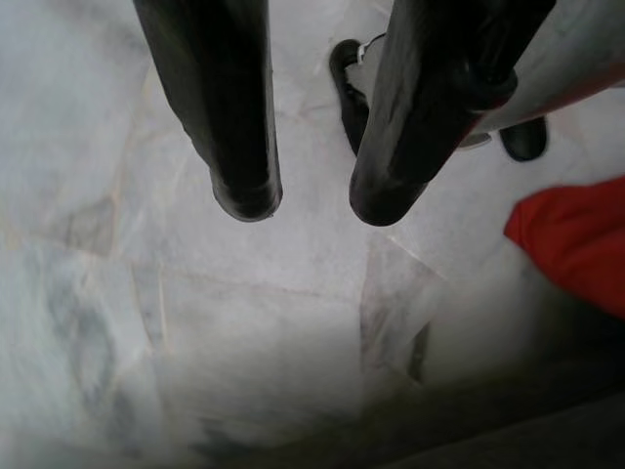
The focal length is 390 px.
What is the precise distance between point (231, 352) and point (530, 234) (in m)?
0.501

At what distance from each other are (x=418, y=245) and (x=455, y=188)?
108 millimetres

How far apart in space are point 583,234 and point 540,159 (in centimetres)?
15.8

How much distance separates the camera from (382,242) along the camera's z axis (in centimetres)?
61.4

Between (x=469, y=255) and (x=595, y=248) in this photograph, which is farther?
(x=469, y=255)

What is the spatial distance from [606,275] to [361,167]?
48.5 centimetres

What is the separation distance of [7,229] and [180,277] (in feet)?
0.938

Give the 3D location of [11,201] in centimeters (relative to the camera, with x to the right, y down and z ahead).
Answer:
(-48.1, -5.1, 60.5)

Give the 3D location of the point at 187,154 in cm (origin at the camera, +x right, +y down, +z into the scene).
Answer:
(-19.9, -12.3, 59.9)

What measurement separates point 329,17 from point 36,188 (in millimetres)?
529

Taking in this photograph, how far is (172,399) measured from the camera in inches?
24.81

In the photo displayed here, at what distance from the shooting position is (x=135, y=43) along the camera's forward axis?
579mm

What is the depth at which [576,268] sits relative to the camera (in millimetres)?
494

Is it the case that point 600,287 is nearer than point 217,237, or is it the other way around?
point 600,287

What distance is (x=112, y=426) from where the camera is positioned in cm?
63.5

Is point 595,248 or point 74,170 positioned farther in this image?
point 74,170

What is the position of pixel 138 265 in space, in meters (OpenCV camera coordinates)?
(-0.282, 0.050, 0.613)

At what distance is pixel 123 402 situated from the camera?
0.630 m

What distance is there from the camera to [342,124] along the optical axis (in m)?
0.594

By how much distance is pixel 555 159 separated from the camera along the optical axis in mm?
600

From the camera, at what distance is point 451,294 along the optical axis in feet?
2.050
